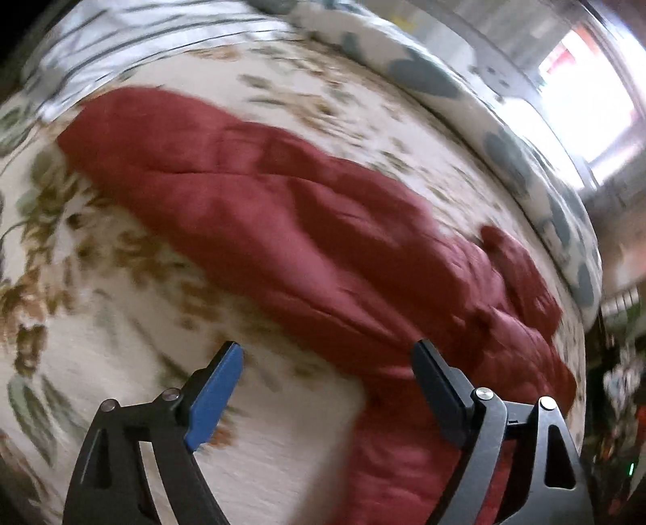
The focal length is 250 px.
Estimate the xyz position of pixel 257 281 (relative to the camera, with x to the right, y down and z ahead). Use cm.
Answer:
(-3.2, 0.5, 12.2)

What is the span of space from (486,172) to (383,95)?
301 millimetres

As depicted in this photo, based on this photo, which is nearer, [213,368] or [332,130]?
[213,368]

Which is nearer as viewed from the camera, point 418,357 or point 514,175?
point 418,357

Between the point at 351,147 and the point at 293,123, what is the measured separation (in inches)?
2.29

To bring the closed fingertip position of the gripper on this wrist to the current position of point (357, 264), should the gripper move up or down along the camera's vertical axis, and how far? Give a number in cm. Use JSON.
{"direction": "up", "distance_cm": 3.9}

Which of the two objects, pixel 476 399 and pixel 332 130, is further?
pixel 332 130

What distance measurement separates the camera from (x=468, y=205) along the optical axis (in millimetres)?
287

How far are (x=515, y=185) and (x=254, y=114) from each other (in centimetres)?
72.1

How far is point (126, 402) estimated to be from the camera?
3.29 inches

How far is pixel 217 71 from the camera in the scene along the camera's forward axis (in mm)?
191

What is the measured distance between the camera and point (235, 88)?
7.34 inches

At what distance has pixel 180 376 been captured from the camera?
106 mm

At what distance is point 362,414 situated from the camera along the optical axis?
0.480 feet

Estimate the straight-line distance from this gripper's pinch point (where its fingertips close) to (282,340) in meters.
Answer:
0.026

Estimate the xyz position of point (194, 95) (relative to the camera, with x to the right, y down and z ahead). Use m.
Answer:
(-0.113, -0.156, 0.160)

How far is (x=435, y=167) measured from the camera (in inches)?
11.36

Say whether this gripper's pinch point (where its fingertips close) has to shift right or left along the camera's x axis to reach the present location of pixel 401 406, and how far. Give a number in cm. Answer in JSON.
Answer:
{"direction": "right", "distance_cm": 5.3}

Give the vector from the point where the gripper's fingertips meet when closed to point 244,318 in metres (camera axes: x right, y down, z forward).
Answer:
(-0.044, -0.008, 0.006)

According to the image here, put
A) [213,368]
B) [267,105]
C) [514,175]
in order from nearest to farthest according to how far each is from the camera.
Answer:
[213,368], [267,105], [514,175]

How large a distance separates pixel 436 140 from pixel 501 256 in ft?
0.744

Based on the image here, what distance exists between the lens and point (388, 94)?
1.210 ft

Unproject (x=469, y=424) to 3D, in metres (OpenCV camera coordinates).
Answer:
(0.046, 0.048, 0.057)

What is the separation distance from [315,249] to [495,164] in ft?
2.282

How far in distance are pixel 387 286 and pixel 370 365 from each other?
48mm

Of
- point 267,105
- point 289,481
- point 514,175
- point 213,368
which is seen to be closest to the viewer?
point 213,368

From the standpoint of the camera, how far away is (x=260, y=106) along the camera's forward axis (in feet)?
0.609
